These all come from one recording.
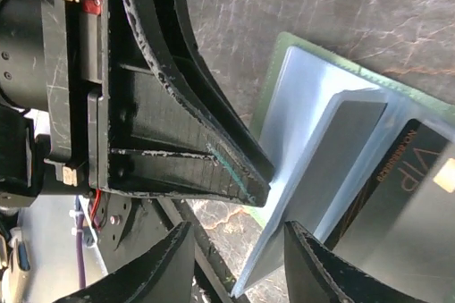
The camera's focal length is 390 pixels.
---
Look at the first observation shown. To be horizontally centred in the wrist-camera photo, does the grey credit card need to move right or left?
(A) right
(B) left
(B) left
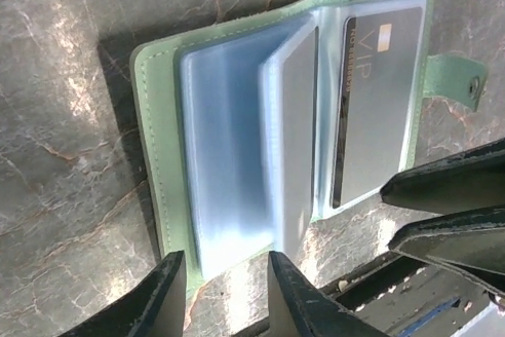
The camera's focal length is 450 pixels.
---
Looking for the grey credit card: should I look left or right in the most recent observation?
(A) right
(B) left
(A) right
